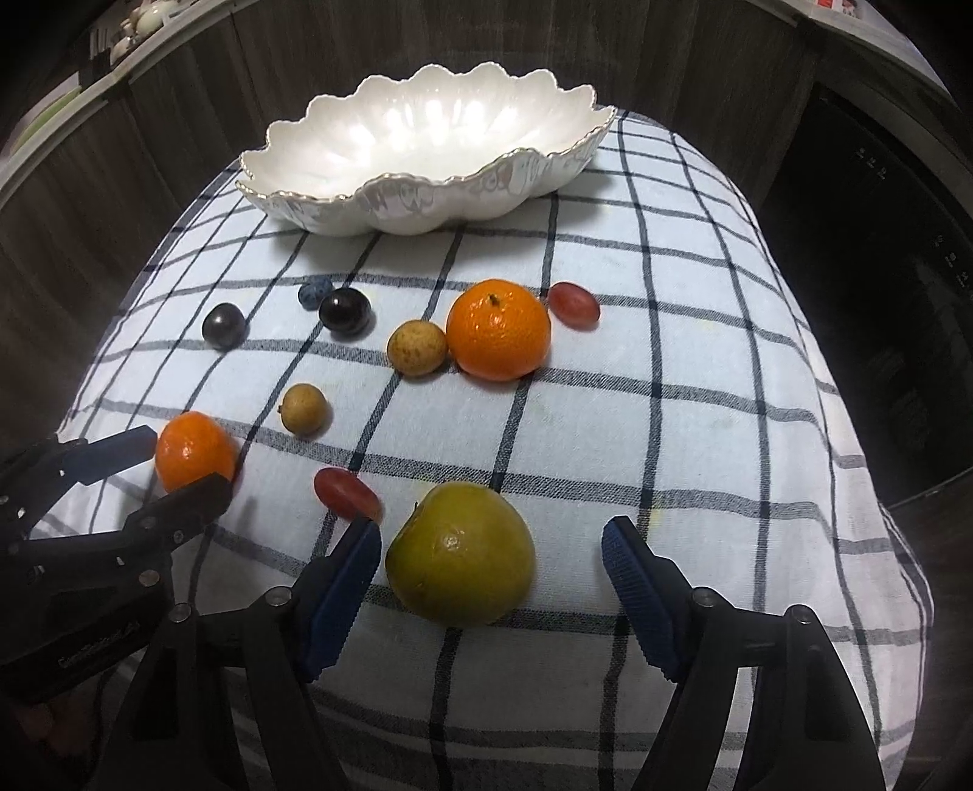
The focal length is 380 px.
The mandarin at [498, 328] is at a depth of 14.9 cm.
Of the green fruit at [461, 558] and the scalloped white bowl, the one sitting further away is the scalloped white bowl.
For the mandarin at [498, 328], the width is 4.5 cm.
